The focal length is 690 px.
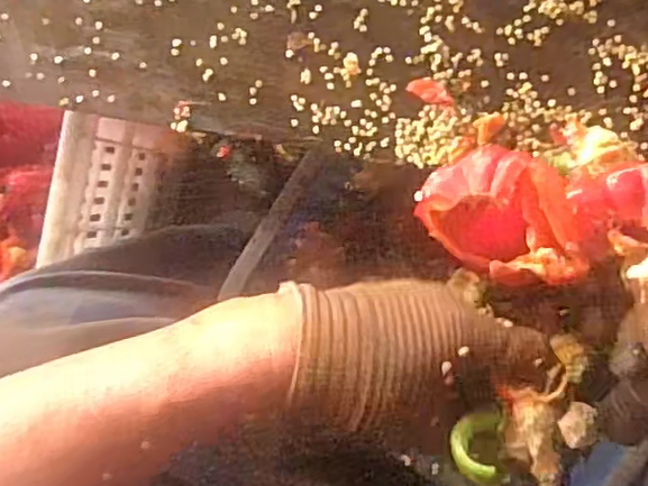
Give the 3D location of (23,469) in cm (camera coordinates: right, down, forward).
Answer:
(-12.6, 9.5, 29.8)

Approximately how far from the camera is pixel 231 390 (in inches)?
12.03

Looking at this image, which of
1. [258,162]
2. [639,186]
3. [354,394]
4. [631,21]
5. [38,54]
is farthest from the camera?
[258,162]

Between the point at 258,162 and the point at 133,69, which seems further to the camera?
the point at 258,162

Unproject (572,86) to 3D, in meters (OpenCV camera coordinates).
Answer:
(0.164, -0.103, 0.448)

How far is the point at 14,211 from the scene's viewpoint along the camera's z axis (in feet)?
2.398

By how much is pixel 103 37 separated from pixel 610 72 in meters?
0.345

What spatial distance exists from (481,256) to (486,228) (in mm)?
15

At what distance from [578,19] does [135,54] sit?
0.987ft

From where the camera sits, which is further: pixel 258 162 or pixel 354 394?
pixel 258 162

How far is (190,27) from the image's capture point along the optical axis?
475mm

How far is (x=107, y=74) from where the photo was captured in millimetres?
485

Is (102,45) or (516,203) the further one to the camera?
(102,45)

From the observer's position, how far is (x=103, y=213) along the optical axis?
66.6cm

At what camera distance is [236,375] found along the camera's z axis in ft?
1.005

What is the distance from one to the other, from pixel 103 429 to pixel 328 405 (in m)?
0.099

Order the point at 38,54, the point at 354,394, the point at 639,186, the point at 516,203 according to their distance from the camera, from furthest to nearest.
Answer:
1. the point at 38,54
2. the point at 516,203
3. the point at 354,394
4. the point at 639,186

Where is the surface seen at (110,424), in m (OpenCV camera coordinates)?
(-0.093, 0.080, 0.308)

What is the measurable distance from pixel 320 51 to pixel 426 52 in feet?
0.233

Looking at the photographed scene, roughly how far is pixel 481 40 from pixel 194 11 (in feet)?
0.643

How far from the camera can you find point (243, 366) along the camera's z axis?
1.004ft

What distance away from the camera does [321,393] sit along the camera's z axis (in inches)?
12.24

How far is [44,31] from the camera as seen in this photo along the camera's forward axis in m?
0.487
